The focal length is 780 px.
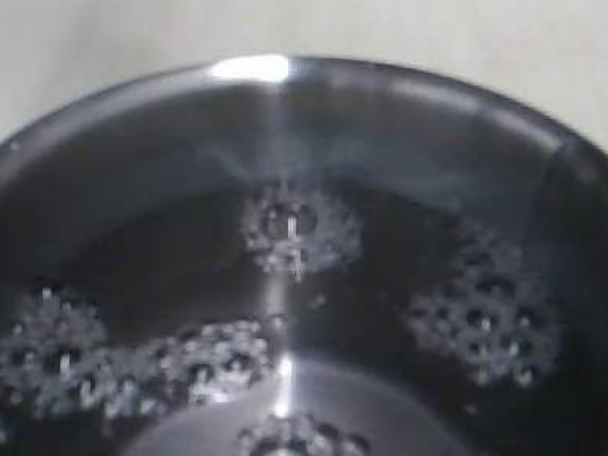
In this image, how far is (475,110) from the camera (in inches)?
4.89

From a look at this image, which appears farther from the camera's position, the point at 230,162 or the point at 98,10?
the point at 98,10

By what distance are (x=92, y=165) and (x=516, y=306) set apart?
70mm

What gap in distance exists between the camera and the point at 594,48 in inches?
10.92

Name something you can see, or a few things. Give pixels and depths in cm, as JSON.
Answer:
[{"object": "cup", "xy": [293, 116], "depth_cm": 13.5}]

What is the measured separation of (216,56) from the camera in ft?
0.89

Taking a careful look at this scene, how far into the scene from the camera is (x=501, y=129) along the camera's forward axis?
0.400 ft

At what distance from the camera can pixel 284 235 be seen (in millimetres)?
141

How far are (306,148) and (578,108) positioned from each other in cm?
14.2

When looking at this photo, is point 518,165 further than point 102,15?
No

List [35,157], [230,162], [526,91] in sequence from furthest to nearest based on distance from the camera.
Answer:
[526,91] > [230,162] > [35,157]

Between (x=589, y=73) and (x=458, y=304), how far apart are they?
164 millimetres

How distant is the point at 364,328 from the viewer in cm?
14.0

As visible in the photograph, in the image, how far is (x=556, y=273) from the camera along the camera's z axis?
0.12 meters

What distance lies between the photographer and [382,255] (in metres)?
0.14

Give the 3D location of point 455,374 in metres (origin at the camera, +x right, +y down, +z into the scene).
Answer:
(0.025, 0.024, 0.132)

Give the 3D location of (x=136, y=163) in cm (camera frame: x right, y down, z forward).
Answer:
(-2.8, -1.1, 13.0)
